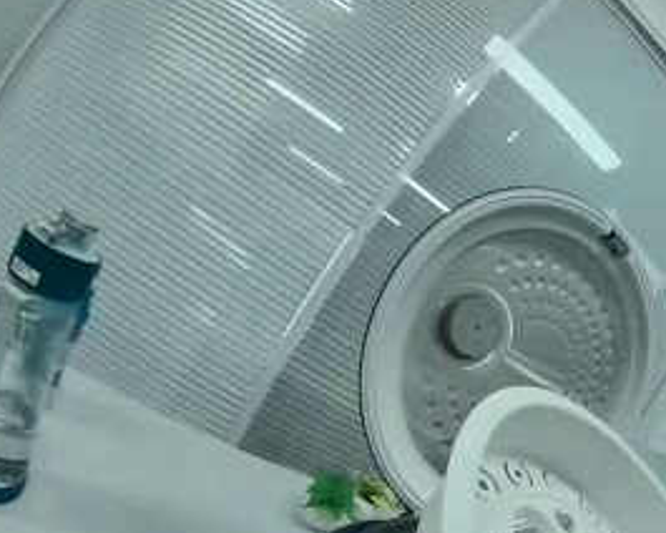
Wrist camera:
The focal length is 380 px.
Say the depth of the spot at pixel [214, 340].
A. 63.2 cm B. 42.5 cm C. 28.6 cm D. 93.9 cm
D. 93.9 cm
How long would a straight line from the spot at pixel [506, 28] to the spot at pixel [508, 169] be?
A. 194.2 cm B. 410.6 cm C. 91.9 cm D. 43.5 cm
D. 43.5 cm
Depth ordering question: the spot at pixel [649, 74] in front of the spot at pixel [491, 305] relative to the camera?
A. No B. Yes
A. No
How far is the spot at pixel [506, 28] from me, looking through this camera?
A. 99.5 cm B. 10.2 cm C. 21.8 cm D. 46.5 cm
A. 99.5 cm
What's the distance to the spot at pixel [320, 411] from the camera position?
A. 287.9 cm B. 163.8 cm C. 93.2 cm D. 53.0 cm
C. 93.2 cm
the depth at the spot at pixel [217, 323]?
A. 421.6 cm B. 44.6 cm C. 199.4 cm D. 94.3 cm
D. 94.3 cm
camera to the spot at pixel [508, 169] distance pls
A. 276.7 cm B. 163.7 cm C. 96.8 cm D. 57.3 cm
C. 96.8 cm
